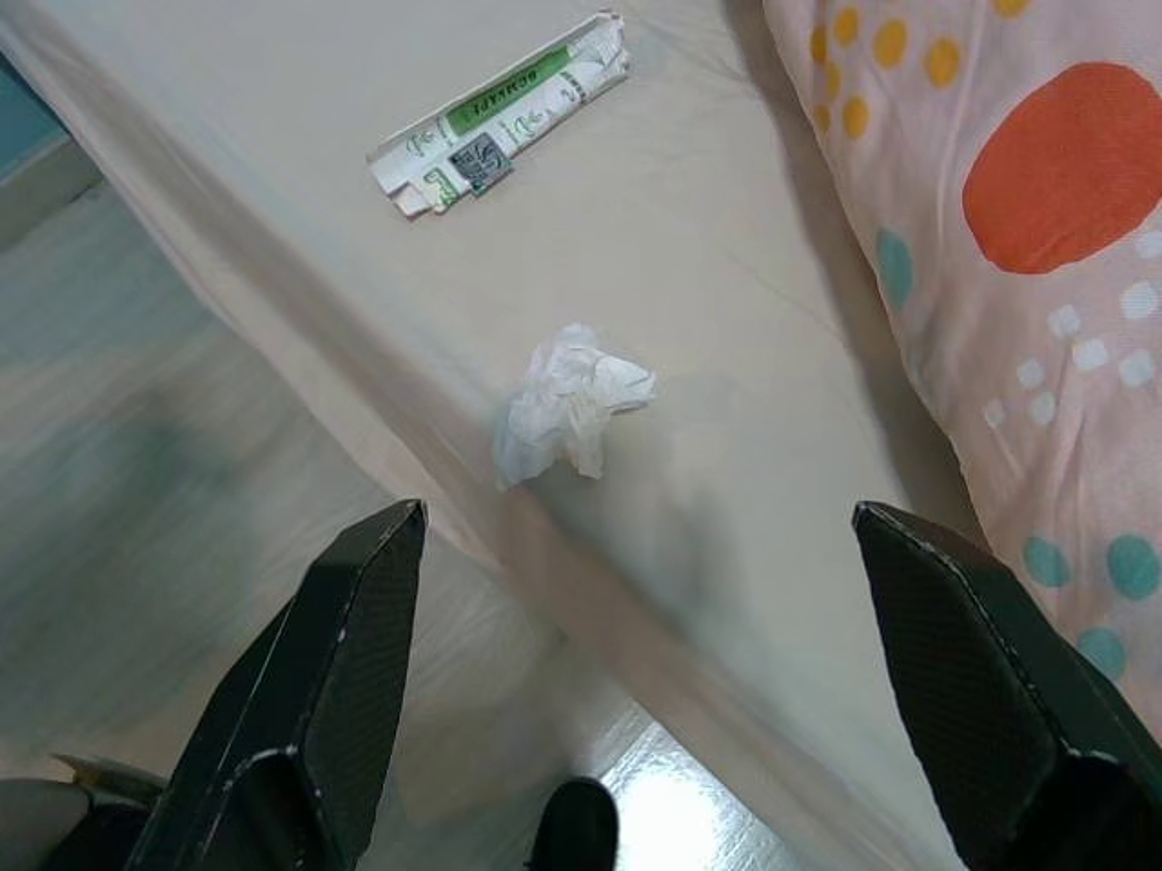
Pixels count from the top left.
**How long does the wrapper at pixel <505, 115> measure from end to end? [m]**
0.146m

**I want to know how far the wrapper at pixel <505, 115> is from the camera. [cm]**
37.4cm

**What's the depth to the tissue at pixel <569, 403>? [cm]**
30.6cm

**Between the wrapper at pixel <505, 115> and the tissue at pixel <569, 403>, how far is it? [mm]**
166mm

